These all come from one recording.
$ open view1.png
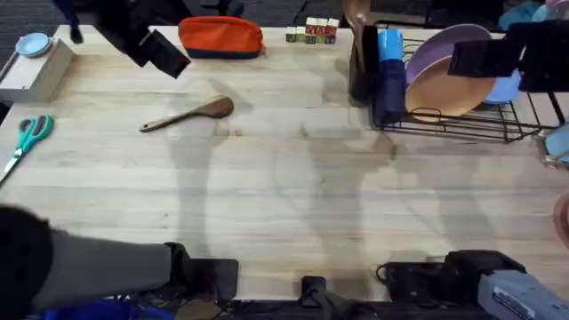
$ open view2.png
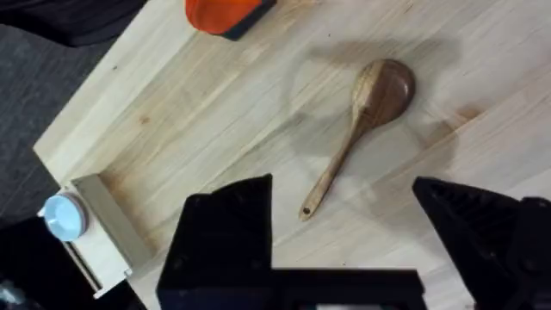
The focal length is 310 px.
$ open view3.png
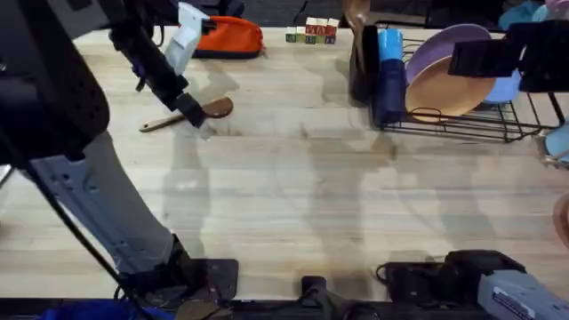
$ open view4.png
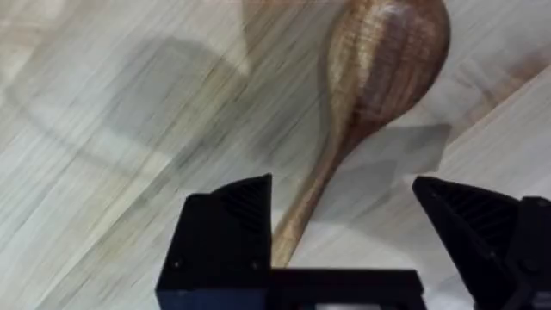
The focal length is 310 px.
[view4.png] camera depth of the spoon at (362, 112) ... 18.8 centimeters
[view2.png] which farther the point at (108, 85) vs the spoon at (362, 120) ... The point at (108, 85)
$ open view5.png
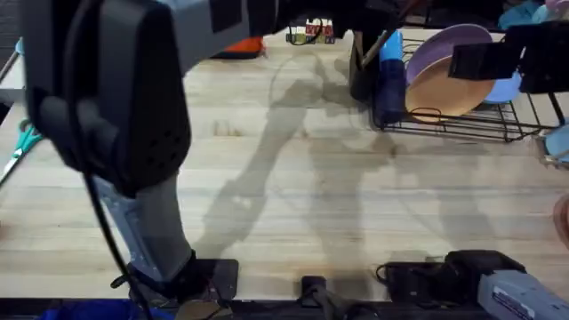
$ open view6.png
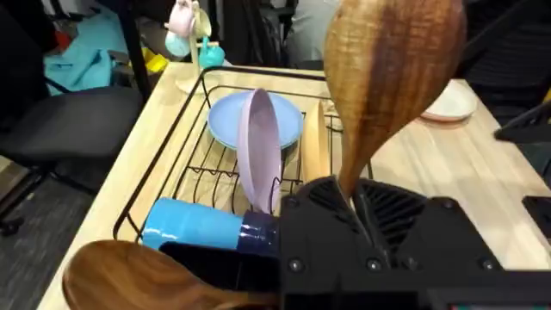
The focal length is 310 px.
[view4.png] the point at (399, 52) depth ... 17.3 centimeters
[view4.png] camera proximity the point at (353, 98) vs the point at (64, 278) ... The point at (353, 98)
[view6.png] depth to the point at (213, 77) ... 74.4 centimeters
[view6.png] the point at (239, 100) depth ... 62.7 centimeters
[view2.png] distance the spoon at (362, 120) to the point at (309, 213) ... 14.8 centimeters
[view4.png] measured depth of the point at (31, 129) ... 18.5 centimeters
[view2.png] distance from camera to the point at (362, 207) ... 42.4 centimeters
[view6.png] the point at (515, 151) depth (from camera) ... 61.6 centimeters
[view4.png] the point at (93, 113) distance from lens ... 18.4 centimeters
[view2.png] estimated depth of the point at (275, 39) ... 42.0 centimeters
